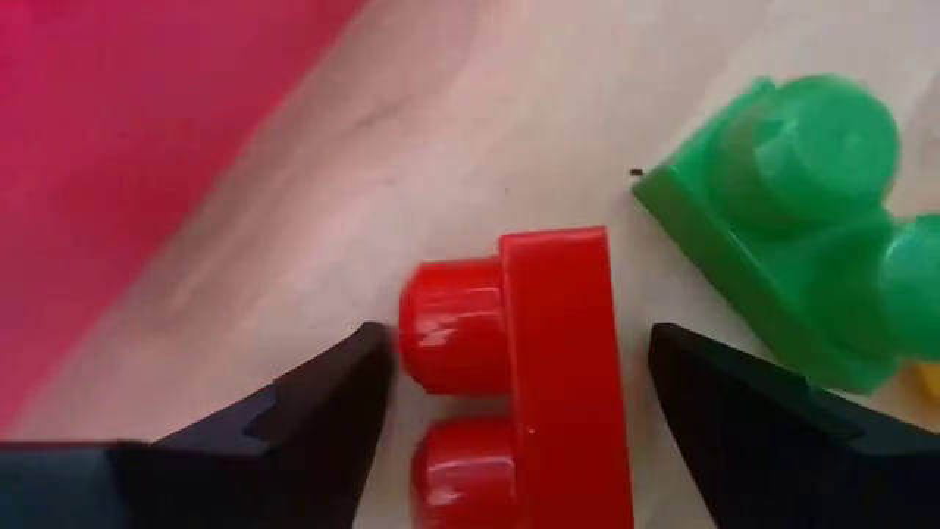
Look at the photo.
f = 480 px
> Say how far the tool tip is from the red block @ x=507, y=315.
0.035m.
